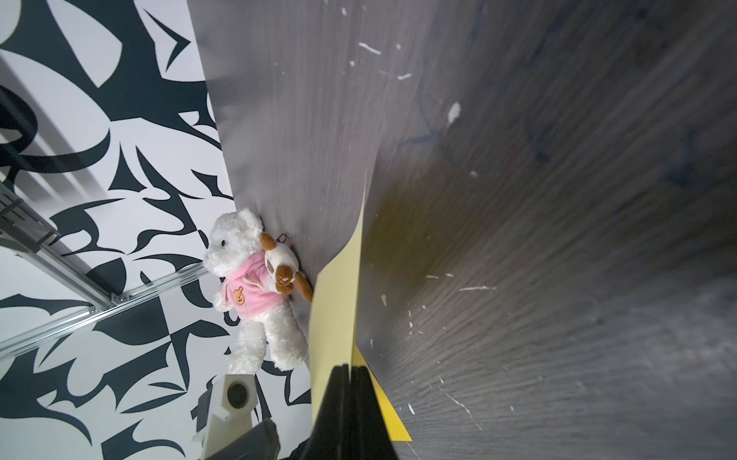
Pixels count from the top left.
How far off is pixel <303, 382> from whoever took this picture?
A. 29.0 inches B. 63.2 inches C. 137.5 inches D. 13.3 inches
A
Let me know whether pixel <351, 54> is farther from the camera than 8.6 inches.
A. Yes B. No
B
Checking: how far is pixel <52, 251> from my camera right now?
A. 22.0 inches B. 37.8 inches C. 12.8 inches D. 7.5 inches
A
How far apart, point to point, are pixel <52, 251> and pixel <479, 179>?
A. 70.7 inches B. 149.7 inches C. 317.3 inches D. 33.3 inches
D
Work out which of pixel <482, 266> and pixel <600, 337> is closer to the camera.
A. pixel <600, 337> B. pixel <482, 266>
A
Which lies at the greater depth: pixel <237, 387> or pixel <479, 179>?
A. pixel <237, 387> B. pixel <479, 179>
A
